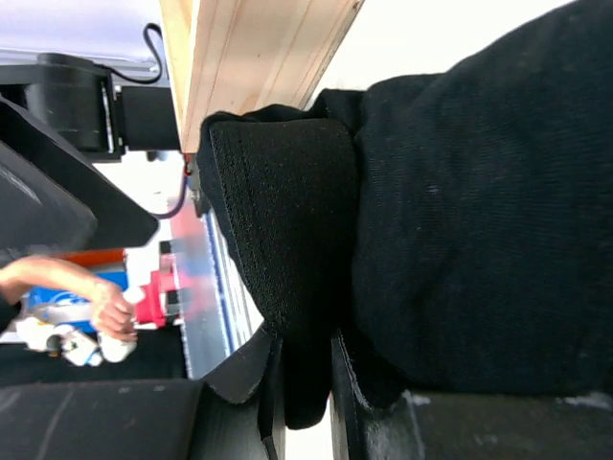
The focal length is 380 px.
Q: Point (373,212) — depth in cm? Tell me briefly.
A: Depth: 9.3 cm.
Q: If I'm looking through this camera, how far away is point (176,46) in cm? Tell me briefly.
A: 17.3 cm from the camera.
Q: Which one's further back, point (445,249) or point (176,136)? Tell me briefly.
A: It would be point (176,136).
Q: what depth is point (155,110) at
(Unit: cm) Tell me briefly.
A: Looks like 34.6 cm.
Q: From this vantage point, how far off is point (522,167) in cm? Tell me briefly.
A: The camera is 6.3 cm from point (522,167).
